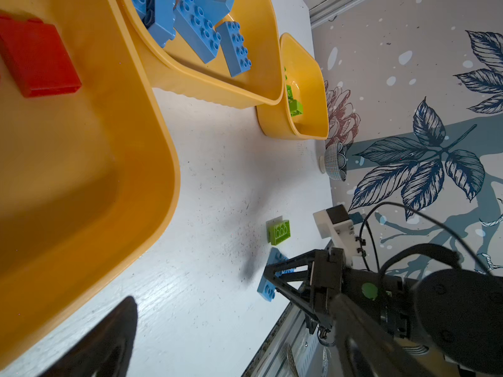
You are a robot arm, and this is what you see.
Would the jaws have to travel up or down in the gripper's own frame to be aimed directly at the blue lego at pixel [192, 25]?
up
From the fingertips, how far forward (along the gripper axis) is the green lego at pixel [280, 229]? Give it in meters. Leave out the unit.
0.253
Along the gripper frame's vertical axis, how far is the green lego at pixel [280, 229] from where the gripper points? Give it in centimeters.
down 15.9
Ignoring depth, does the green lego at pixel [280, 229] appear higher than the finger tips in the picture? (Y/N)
Y.
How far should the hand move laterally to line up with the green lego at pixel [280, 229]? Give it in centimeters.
right 9.0
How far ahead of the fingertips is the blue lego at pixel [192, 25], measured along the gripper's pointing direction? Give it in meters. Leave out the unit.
0.229
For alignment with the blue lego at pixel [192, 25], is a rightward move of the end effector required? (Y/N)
N.
